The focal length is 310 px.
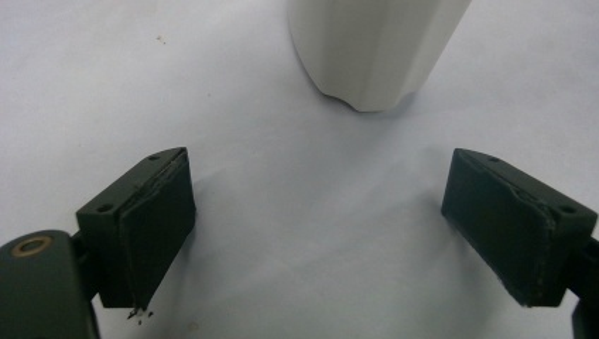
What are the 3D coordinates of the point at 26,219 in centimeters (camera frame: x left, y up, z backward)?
(9.0, -1.7, -10.1)

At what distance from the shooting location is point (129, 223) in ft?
0.201

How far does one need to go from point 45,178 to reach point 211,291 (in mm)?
72

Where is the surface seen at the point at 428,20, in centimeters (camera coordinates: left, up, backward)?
(-3.5, 4.0, -8.2)

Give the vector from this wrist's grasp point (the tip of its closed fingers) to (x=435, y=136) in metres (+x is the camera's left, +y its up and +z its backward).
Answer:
(-0.041, 0.019, -0.002)

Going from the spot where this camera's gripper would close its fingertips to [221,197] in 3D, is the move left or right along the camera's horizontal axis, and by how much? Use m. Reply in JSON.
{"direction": "left", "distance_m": 0.037}

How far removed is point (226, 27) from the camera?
0.135 meters

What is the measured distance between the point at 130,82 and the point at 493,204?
132 mm

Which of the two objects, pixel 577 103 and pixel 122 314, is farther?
pixel 577 103

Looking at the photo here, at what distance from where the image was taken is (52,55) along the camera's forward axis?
127 millimetres

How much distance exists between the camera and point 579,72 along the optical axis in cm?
12.6

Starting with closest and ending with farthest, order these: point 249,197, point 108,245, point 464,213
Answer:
point 108,245
point 464,213
point 249,197

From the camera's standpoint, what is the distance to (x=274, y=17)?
0.138 meters

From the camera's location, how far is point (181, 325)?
0.089 meters

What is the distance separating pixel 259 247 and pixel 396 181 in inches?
2.06

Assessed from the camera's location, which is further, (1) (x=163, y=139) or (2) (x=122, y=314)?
(1) (x=163, y=139)

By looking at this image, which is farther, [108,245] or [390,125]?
[390,125]

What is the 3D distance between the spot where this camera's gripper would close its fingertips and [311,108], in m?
0.032

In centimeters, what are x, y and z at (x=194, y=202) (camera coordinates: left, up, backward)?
(3.4, -1.1, -9.9)

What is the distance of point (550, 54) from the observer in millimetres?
131

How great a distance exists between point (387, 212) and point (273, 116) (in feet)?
0.180

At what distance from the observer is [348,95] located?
0.112 metres

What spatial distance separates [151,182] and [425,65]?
0.096m

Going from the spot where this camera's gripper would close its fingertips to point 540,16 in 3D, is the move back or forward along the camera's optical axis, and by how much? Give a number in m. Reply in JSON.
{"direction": "forward", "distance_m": 0.027}

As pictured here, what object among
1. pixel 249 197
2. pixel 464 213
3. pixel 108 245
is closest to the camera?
pixel 108 245

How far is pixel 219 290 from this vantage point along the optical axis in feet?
0.306
